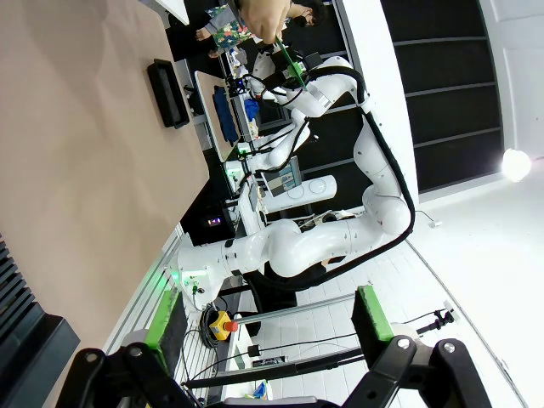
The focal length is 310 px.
As for point column 454, row 82 and point column 93, row 353, the farther away is point column 454, row 82.
Seen from the camera, of point column 512, row 361 and point column 427, row 247 the further one is point column 427, row 247.
Point column 393, row 16 and point column 521, row 307 are 4.37 m apart.
Point column 521, row 307 is at a depth of 2.29 m.
Point column 393, row 16 is at a depth of 3.88 m.
Point column 37, row 287 has a depth from the camera of 0.24 m.
